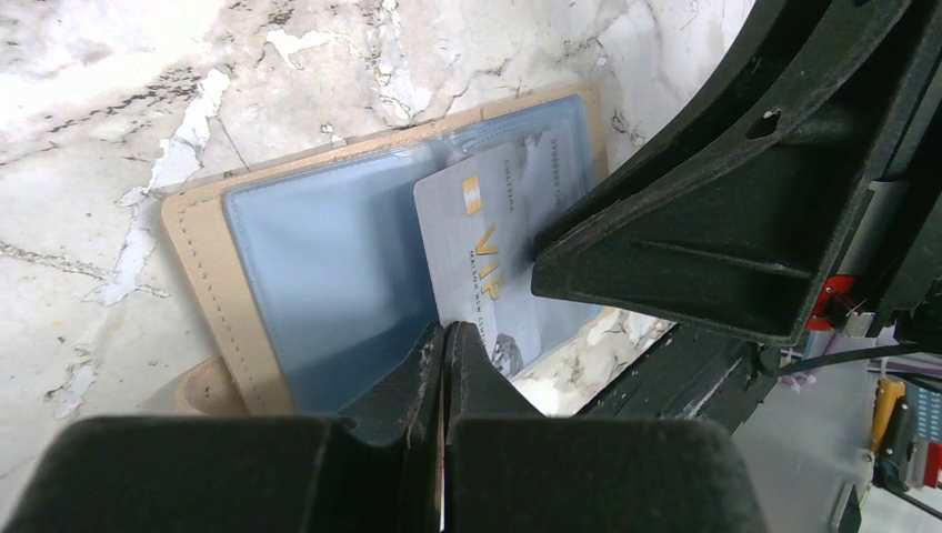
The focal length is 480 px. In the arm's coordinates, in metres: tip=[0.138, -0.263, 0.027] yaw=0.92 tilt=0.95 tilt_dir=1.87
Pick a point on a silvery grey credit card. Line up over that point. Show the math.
Silvery grey credit card: pixel (495, 197)
Going straight down, the gripper lands at: (419, 321)
Gap right in the picture ≈ 0.024 m
Gap up in the picture ≈ 0.042 m
Picture right, in the arm's axes = (cos(yaw), sin(yaw)) = (cos(0.92), sin(0.92)) = (0.606, 0.796)
Picture up, in the arm's axes = (-sin(yaw), cos(yaw)) = (-0.796, 0.606)
Move = gap right · picture right + gap up · picture up = 0.024 · (0.606, 0.796) + 0.042 · (-0.796, 0.606) = (-0.019, 0.045) m
New position = tip + move = (0.138, -0.263) + (-0.019, 0.045) = (0.119, -0.218) m
Length of the move = √((-0.019)² + 0.045²) = 0.049 m
Lined up before moving (within 0.02 m)? 0.049 ≥ 0.02, so no
